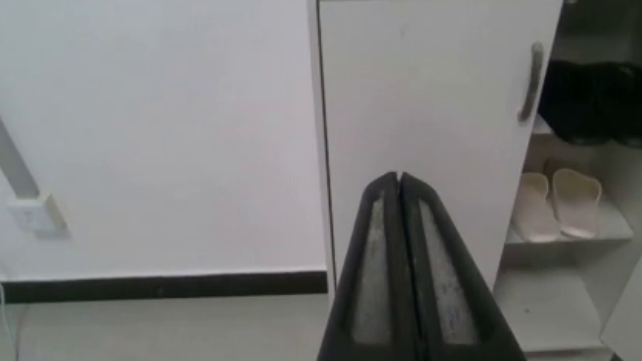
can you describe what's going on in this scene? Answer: the gripper is in front of a white cabinet that stands against a plain white wall. the right side of the cabinet is open, showing shelves with a pair of pale slippers and something black above them. there's a dark baseboard along the wall and an outlet over on the left.
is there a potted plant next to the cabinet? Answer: no, there's no potted plant in view.
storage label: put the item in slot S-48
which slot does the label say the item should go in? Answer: it should go in slot S-48.
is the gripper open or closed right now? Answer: the gripper is closed, with its two fingers together.
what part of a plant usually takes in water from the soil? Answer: the roots
Range to the spot at pixel (504, 234)? Answer: I'd say 0.630 meters.
